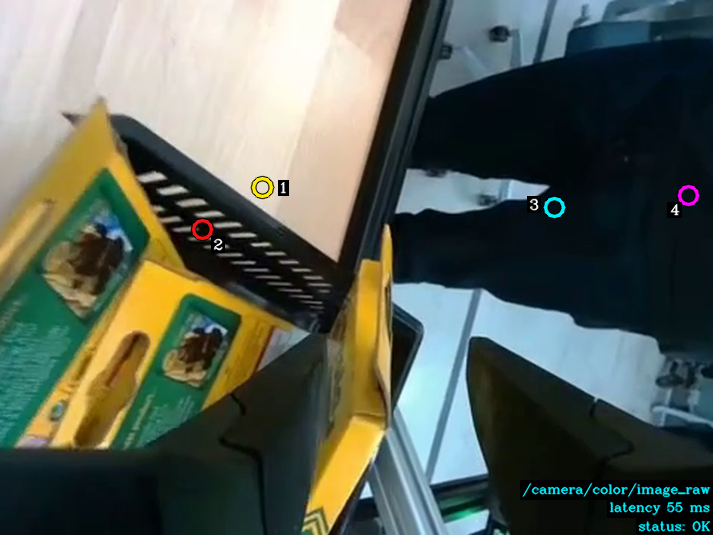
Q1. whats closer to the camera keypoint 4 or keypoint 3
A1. keypoint 4

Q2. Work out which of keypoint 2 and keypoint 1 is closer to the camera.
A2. keypoint 2

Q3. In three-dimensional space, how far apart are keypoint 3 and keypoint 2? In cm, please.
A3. 62.5

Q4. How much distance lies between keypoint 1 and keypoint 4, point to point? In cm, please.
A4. 52.4

